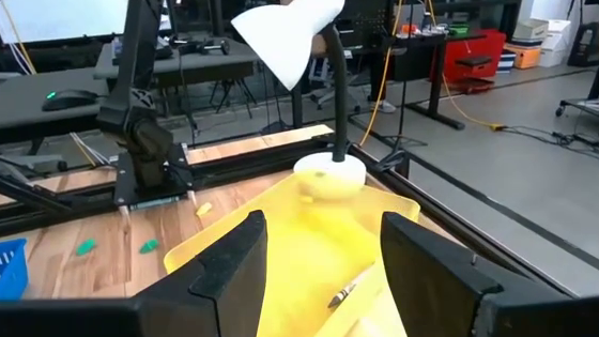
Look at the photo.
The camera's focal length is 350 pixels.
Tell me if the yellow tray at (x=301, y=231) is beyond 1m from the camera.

No.

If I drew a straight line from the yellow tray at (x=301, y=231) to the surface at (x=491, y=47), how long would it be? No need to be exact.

4.0m.

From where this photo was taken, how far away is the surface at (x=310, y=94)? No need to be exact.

3.5m.

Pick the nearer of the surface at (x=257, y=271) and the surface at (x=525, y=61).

The surface at (x=257, y=271).

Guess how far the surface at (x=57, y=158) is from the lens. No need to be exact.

2.5m.

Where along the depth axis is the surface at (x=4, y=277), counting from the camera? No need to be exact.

0.4m.

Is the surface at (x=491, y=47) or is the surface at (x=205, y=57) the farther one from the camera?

The surface at (x=491, y=47).

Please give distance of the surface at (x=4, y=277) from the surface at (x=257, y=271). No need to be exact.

0.4m.

